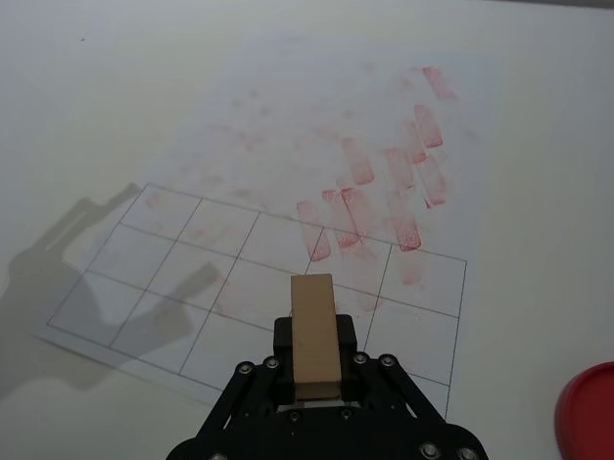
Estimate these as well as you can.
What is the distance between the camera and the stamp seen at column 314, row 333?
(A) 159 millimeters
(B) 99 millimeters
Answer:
(A) 159 millimeters
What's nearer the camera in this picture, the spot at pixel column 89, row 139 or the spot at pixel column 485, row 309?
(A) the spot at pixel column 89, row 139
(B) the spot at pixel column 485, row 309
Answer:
(B) the spot at pixel column 485, row 309
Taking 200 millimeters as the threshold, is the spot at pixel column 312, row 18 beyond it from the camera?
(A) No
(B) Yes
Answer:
(B) Yes
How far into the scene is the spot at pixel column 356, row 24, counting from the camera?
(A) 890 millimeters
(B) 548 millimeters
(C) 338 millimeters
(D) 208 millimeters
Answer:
(C) 338 millimeters
